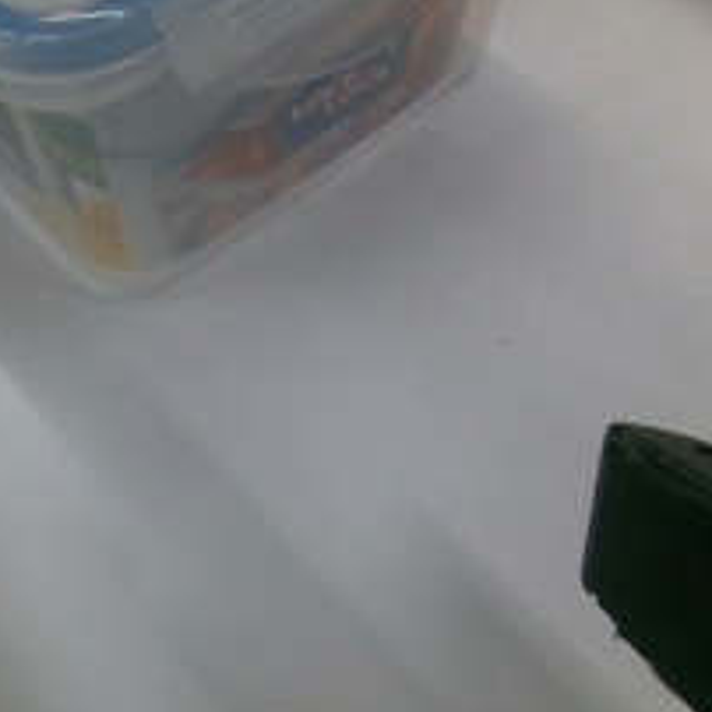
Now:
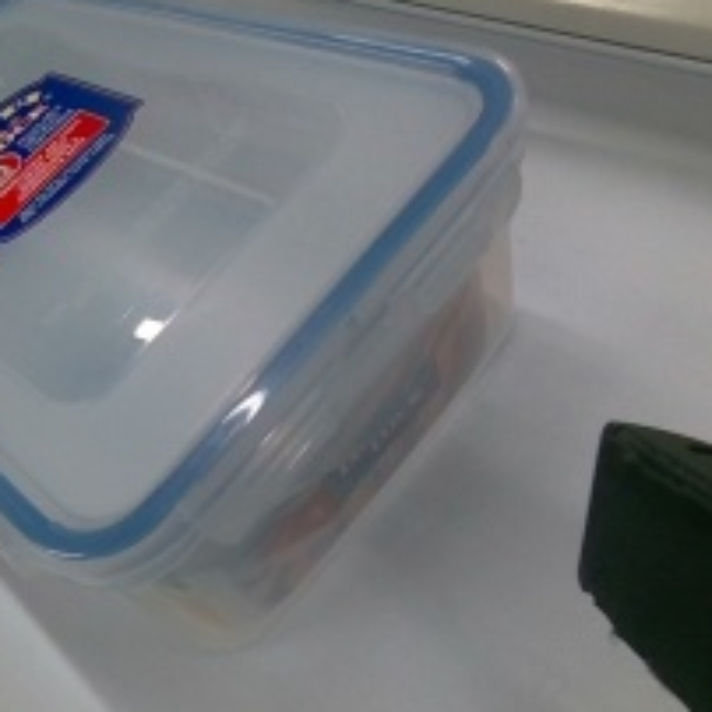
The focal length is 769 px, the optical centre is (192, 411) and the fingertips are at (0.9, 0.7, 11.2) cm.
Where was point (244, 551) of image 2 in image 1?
[183, 150]
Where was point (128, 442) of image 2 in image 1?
out of view
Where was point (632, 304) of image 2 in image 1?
[596, 71]
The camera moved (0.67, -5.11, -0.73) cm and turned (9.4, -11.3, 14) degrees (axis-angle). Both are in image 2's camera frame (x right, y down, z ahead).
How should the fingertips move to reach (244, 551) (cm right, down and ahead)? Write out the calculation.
Match in image 1: (183, 150)
Lens distortion: small
Without the rotation = (183, 150) rotated by (-9.4, 11.3, -14) degrees = (286, 273)
Parallax in y = 273 - 551 = -278 px
Pixels from centre = 273 - 411 = -138 px
Depth = (focal length * move down - pixels from centre * move ahead) / parallax = (769 * (-5.11) - (-138) * (-0.73)) / (-278) = (-3929.59 - 100.74) / (-278) = -4030.33 / (-278) = 14.5 cm
Right of the camera = (x - centre x) * depth / focal length = (244 - 192) * 14.5 / 769 = 1.0 cm
Down from the camera = (y - centre y) * depth / focal length = (551 - 411) * 14.5 / 769 = 2.6 cm
Offset = (right, down, depth) - fingertips = (1.0, 2.6, 14.5) - (0.9, 0.7, 11.2) = (0.1, 1.9, 3.3) cm
Would the fingertips close on that exact spot? no
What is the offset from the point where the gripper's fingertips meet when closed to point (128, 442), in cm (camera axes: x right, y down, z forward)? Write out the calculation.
Match in image 1: out of view, so can't triangulate
Depth by eye ~ 12.5 cm
Right of the camera = (x - centre x) * depth / focal length = (128 - 192) * 12.5 / 769 = -1.0 cm
Down from the camera = (y - centre y) * depth / focal length = (442 - 411) * 12.5 / 769 = 0.5 cm
Offset = (right, down, depth) - fingertips = (-1.0, 0.5, 12.5) - (0.9, 0.7, 11.2) = (-1.9, -0.2, 1.3) cm
Would the fingertips close on that exact spot? maybe
